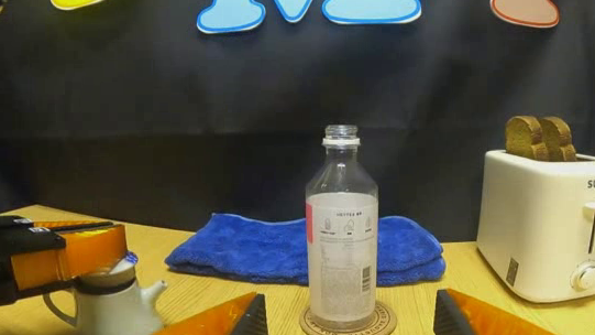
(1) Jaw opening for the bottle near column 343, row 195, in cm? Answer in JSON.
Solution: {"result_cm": 5.5}
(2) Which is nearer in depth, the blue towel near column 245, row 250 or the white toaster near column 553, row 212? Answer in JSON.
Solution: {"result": "white toaster"}
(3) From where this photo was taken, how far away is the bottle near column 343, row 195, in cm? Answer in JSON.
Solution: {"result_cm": 25.8}
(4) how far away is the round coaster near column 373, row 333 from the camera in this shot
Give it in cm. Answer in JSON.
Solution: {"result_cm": 27.2}
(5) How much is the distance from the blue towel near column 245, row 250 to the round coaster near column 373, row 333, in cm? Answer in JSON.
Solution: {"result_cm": 21.1}
